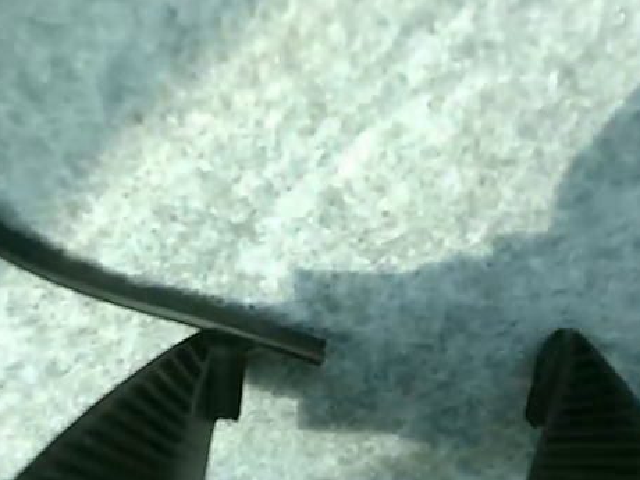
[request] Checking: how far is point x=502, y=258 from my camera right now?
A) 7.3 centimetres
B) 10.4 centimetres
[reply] B)
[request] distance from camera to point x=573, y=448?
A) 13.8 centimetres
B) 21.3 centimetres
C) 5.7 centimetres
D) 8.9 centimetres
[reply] D)
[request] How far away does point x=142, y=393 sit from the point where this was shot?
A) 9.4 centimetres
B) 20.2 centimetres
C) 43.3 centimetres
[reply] A)
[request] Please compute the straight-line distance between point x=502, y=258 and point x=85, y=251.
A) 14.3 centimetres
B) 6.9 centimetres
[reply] B)
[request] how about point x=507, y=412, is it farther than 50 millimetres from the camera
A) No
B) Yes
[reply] B)
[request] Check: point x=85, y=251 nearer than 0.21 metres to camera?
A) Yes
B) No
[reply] A)
